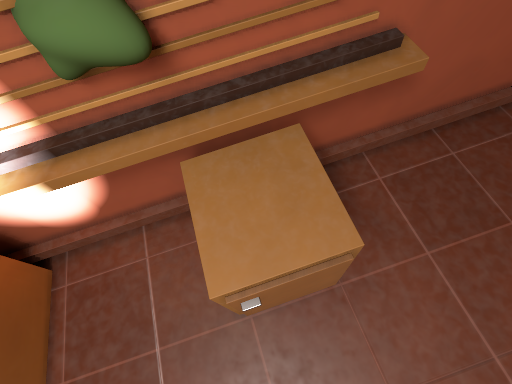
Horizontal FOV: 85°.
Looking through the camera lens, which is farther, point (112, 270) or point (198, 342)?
point (112, 270)

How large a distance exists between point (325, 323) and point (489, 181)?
1.024m

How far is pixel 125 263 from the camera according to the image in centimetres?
133.4

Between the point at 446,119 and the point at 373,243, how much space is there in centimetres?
76.3

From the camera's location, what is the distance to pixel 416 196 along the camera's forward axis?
52.00 inches

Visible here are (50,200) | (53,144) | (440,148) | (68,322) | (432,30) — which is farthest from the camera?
(440,148)

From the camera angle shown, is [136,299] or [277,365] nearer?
[277,365]

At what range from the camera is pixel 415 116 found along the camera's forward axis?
4.665ft

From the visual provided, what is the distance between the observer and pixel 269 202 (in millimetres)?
862

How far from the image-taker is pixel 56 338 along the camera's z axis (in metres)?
1.208

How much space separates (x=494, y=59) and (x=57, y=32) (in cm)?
162.2

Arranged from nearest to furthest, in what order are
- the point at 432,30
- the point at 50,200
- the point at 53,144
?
the point at 53,144 < the point at 432,30 < the point at 50,200

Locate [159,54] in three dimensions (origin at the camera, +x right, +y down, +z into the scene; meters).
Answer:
(-0.261, -0.372, 0.754)

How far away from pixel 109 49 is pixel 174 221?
942mm

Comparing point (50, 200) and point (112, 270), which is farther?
point (112, 270)

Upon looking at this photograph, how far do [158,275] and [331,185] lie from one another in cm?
90.2

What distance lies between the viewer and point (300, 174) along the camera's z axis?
2.942 ft

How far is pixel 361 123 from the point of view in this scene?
1329 millimetres

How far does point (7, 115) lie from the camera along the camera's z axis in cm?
77.9

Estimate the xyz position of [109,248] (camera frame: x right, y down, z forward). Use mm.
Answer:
(-727, 280, 1382)

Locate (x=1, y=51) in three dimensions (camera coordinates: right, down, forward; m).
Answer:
(-0.592, -0.327, 0.648)

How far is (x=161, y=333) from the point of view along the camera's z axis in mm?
1168

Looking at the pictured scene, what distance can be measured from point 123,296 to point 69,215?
0.434m
